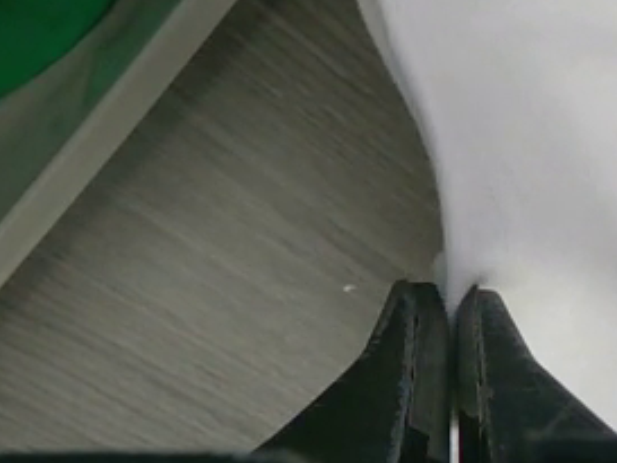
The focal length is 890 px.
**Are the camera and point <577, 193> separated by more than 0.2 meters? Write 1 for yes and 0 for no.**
1

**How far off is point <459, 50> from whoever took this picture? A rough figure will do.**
I'd estimate 0.26 meters.

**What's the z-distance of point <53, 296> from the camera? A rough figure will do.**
Around 0.27 meters.

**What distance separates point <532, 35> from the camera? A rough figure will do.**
Depth: 0.26 meters.

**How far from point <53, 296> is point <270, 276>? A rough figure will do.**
Close to 0.06 meters.

